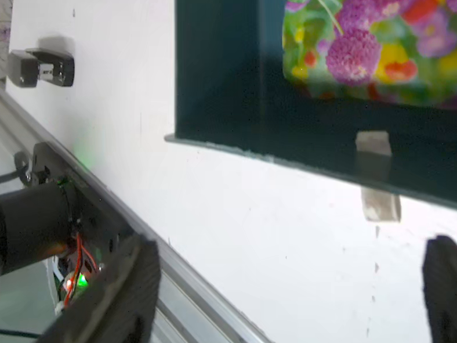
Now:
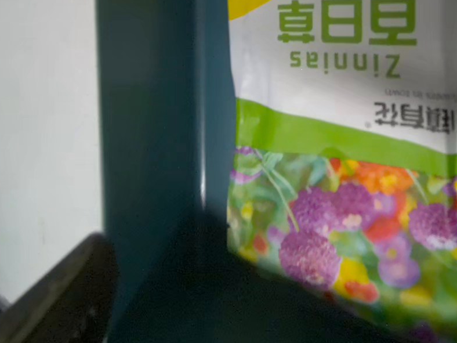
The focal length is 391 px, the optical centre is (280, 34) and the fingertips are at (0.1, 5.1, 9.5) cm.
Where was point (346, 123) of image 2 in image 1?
out of view
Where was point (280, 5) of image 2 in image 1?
out of view
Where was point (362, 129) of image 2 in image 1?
out of view
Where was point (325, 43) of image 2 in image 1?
out of view
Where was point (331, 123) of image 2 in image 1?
out of view
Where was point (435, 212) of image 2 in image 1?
out of view
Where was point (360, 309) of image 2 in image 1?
[402, 92]
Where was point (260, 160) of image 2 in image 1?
out of view
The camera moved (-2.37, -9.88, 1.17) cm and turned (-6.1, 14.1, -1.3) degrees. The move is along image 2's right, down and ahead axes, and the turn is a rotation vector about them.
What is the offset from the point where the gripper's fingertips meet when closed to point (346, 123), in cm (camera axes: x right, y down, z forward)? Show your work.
Same point in image 1: out of view, so can't triangulate
Depth by eye ~ 15.9 cm
Right of the camera ~ 2.7 cm
Down from the camera ~ 3.4 cm
From the fingertips = (right, down, depth) - fingertips = (2.7, 3.4, 15.9) - (0.1, 5.1, 9.5) = (2.6, -1.7, 6.4) cm
Between the fingers? no
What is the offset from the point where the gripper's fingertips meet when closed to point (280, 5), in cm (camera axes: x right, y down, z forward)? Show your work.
Same point in image 1: out of view, so can't triangulate
Depth by eye ~ 16.6 cm
Right of the camera = (x - centre x) * depth / focal length = (280 - 280) * 16.6 / 391 = 0.0 cm
Down from the camera = (y - centre y) * depth / focal length = (5 - 34) * 16.6 / 391 = -1.2 cm
From the fingertips = (right, down, depth) - fingertips = (0.0, -1.2, 16.6) - (0.1, 5.1, 9.5) = (-0.1, -6.3, 7.1) cm
Between the fingers? no
